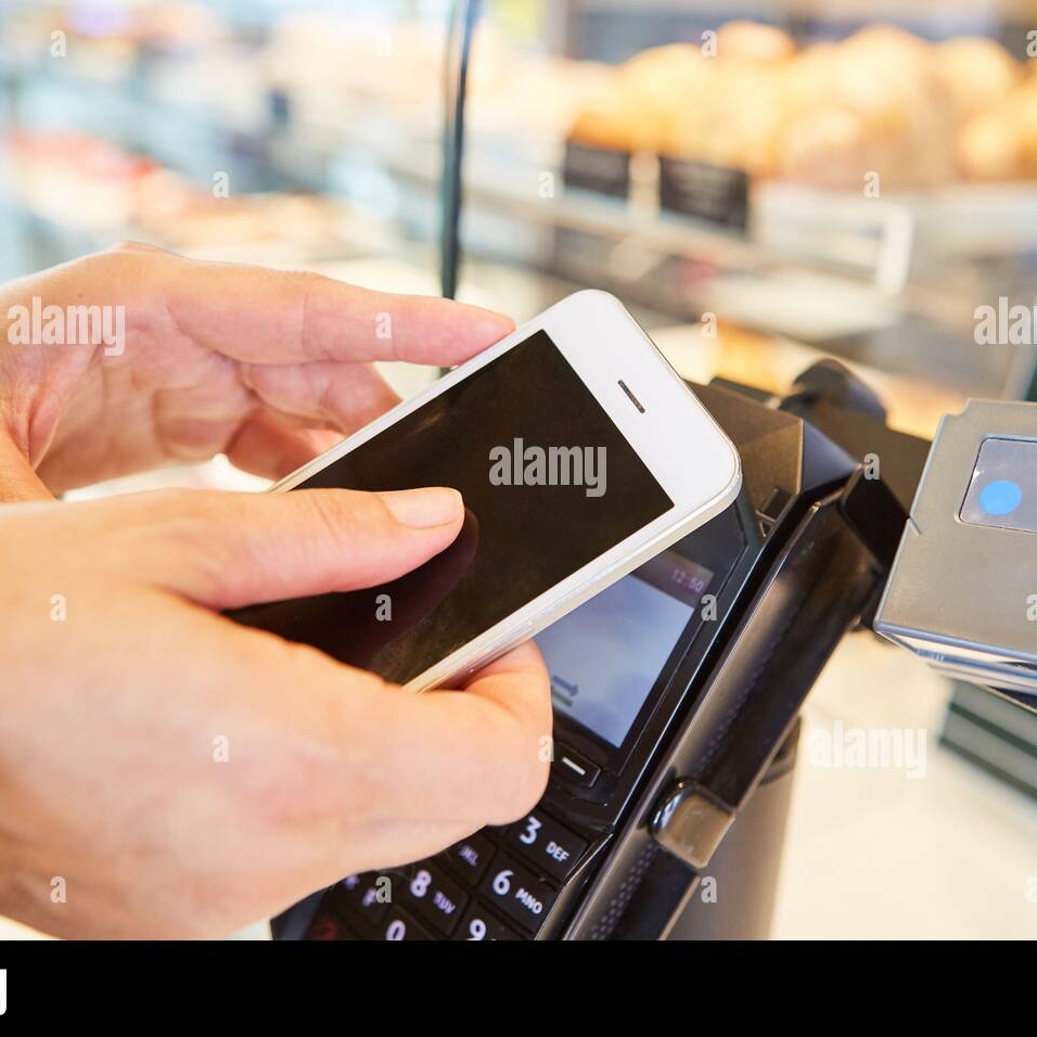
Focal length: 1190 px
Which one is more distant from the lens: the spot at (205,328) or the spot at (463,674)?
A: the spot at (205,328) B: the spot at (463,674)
A
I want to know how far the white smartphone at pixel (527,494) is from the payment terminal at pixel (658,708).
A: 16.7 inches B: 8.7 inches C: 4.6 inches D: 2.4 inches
D
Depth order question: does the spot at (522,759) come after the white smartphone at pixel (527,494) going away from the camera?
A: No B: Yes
A
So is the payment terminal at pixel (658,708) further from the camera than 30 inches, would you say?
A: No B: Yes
A
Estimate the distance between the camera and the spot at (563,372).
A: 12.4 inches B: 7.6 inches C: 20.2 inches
A
